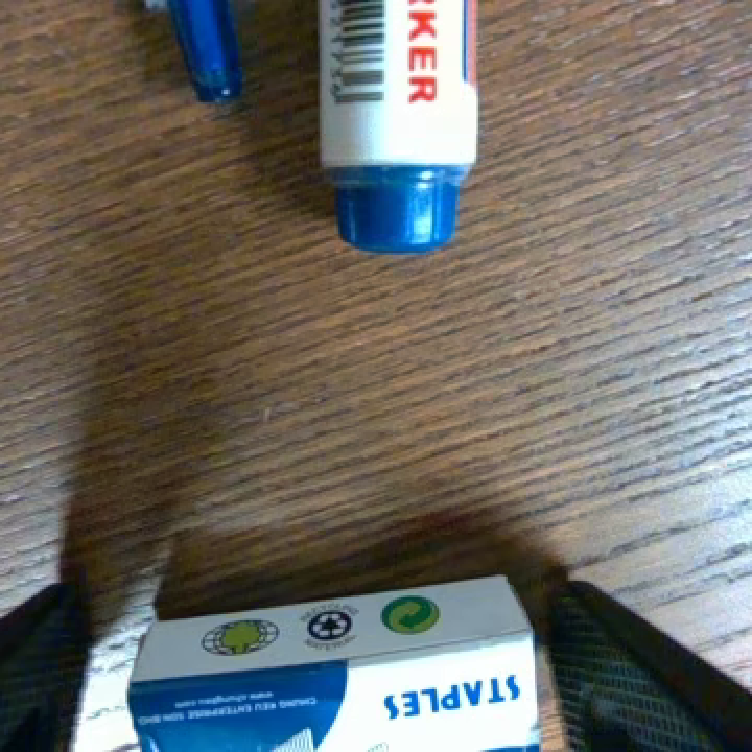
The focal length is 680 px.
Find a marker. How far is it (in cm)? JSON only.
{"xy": [397, 42], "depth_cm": 6.3}
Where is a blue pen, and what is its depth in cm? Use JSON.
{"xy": [216, 74], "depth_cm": 7.0}
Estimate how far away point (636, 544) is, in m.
0.098
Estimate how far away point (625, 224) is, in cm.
8.4
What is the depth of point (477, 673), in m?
0.085
